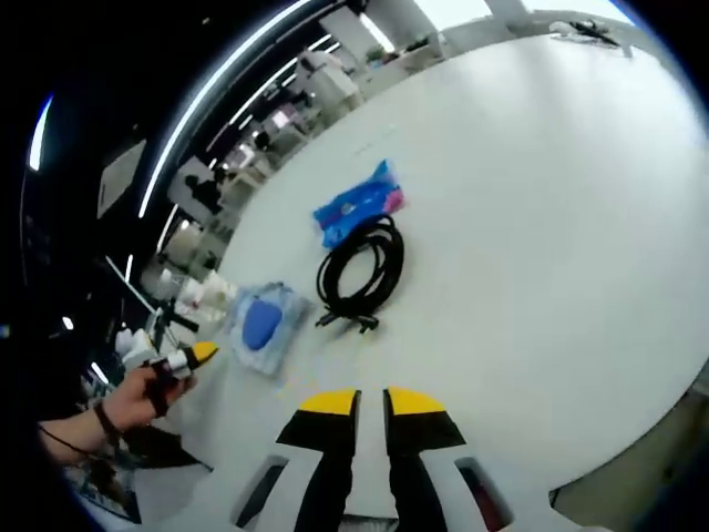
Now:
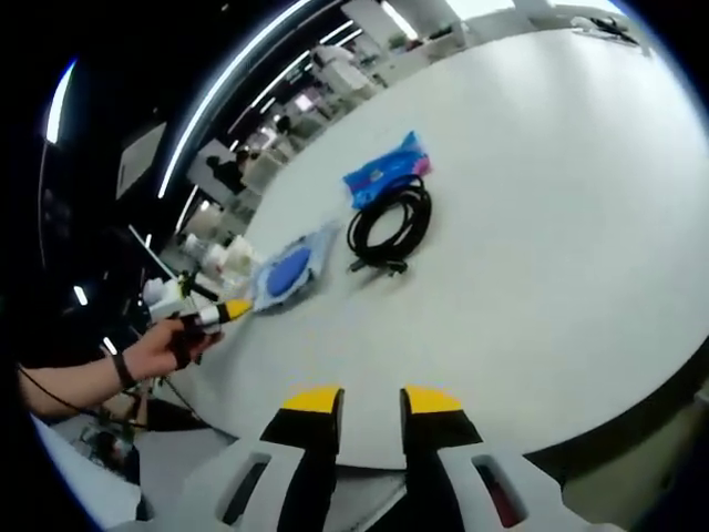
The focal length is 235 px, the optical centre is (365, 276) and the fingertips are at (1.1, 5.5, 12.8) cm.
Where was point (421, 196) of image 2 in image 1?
[392, 237]
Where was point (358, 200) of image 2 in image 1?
[329, 236]
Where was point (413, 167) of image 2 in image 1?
[385, 202]
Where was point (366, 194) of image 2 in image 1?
[337, 230]
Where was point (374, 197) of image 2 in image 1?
[345, 237]
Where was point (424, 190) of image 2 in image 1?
[395, 229]
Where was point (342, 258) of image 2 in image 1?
[313, 309]
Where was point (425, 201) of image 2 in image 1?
[397, 242]
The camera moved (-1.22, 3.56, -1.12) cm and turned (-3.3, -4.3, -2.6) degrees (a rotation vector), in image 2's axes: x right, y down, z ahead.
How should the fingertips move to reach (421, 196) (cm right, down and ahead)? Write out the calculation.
Same point in image 1: (392, 237)
Lens distortion: too large to triangulate
Depth by eye ≈ 22.6 cm
Right of the camera ≈ 5.7 cm
Down from the camera ≈ -8.1 cm
Offset = (right, down, depth) - fingertips = (5.7, -8.1, 22.6) - (1.1, 5.5, 12.8) = (4.6, -13.6, 9.8) cm
Would closing now pinch that exact spot? no
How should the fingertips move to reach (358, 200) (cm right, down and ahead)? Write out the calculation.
Same point in image 1: (329, 236)
Lens distortion: too large to triangulate
Depth by eye ≈ 31.7 cm
Right of the camera ≈ -1.0 cm
Down from the camera ≈ -10.7 cm
Offset = (right, down, depth) - fingertips = (-1.0, -10.7, 31.7) - (1.1, 5.5, 12.8) = (-2.1, -16.2, 18.9) cm
Would closing now pinch that exact spot? no
